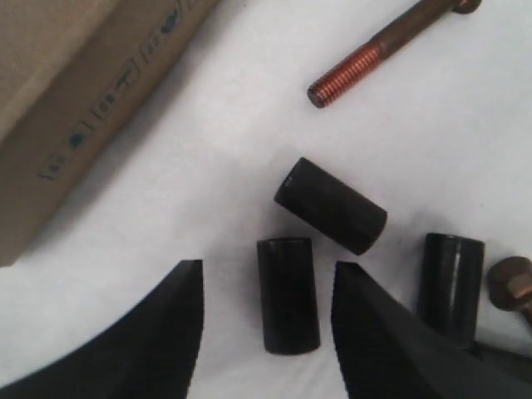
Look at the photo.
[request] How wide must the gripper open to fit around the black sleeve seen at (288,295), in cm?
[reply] 1.7 cm
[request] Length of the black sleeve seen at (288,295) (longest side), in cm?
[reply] 3.4 cm
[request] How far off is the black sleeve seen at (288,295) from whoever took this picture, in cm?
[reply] 12.1 cm
